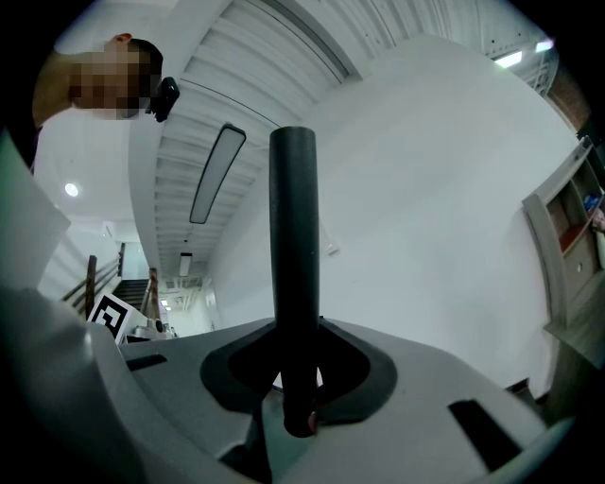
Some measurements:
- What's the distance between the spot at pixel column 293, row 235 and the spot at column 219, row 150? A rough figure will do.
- Somewhere around 1.3 metres.
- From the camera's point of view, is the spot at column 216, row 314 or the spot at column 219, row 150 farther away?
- The spot at column 216, row 314 lies farther out.
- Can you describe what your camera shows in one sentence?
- A wide fisheye view looks up past a dark upright cylinder on a grey base towards a white wall and ceiling, with a person with a blurred face at the upper left, a staircase at the lower left and shelves at the right.
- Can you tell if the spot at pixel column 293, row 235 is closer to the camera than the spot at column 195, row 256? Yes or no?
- Yes.
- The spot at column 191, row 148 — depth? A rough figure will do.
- The depth is 1.0 metres.
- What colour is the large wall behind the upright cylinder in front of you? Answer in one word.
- White
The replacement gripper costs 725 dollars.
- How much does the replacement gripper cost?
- 725 dollars
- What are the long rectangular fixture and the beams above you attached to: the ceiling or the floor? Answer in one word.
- Ceiling
